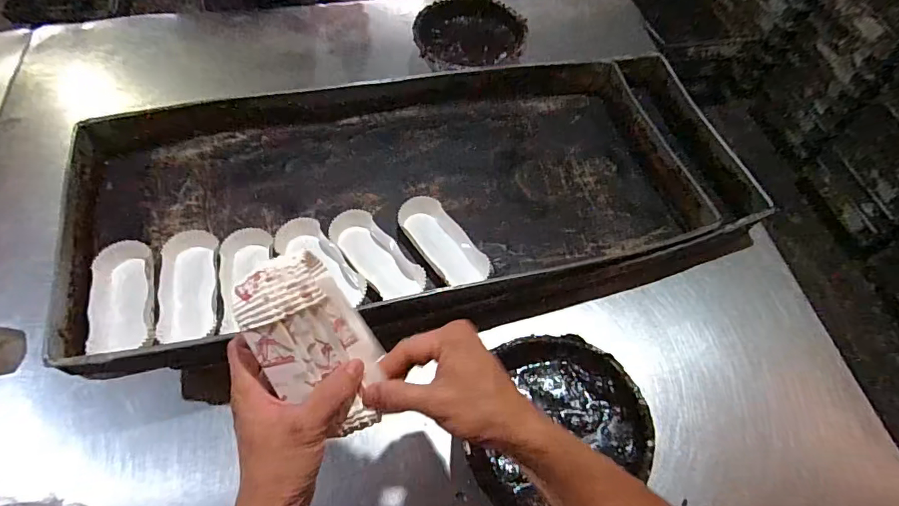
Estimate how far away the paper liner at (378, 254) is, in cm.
61.4
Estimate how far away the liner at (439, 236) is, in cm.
61.5
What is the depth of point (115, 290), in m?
0.55
